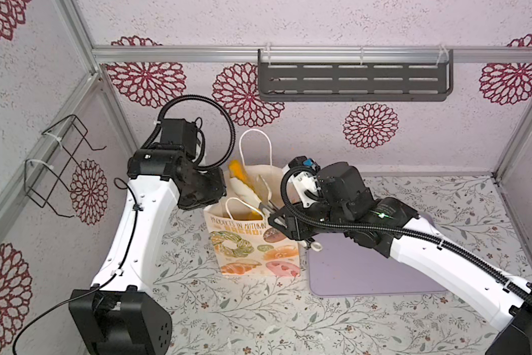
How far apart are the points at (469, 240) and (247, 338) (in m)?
0.679
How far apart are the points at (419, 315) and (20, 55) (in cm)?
103.0
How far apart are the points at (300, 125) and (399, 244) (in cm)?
69.2
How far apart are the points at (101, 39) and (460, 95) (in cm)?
96.3
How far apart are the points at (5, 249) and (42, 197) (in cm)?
11.2
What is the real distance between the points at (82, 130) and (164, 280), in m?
0.419
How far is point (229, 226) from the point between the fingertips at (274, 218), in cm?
11.6
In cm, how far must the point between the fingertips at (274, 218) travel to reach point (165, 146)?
24.7
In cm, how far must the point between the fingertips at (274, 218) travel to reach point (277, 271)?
27.8
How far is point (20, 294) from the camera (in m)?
0.743
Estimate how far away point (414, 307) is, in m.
0.946
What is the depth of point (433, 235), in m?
0.534
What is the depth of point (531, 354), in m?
0.448
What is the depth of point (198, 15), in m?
0.886
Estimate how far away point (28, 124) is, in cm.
75.6
